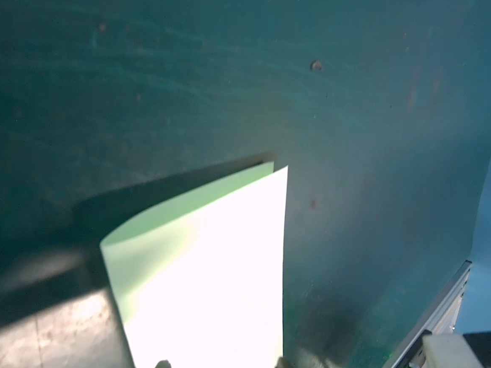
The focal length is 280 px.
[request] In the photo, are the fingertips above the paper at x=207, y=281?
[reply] no
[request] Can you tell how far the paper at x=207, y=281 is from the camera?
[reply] around 14.6cm
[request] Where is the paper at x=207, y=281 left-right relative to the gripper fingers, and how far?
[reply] left 0.6cm
